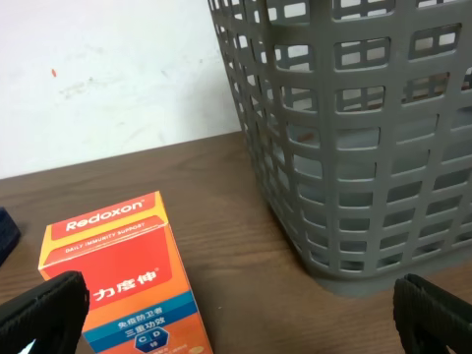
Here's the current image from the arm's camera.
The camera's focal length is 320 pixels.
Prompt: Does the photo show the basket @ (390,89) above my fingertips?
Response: yes

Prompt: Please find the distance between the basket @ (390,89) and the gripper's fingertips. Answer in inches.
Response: 4.9

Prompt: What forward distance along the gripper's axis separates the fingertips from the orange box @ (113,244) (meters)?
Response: 0.064

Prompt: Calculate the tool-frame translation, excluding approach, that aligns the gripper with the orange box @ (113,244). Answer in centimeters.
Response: left: 6.7 and down: 3.3

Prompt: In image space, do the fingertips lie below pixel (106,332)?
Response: no

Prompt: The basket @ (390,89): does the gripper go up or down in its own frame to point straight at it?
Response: up

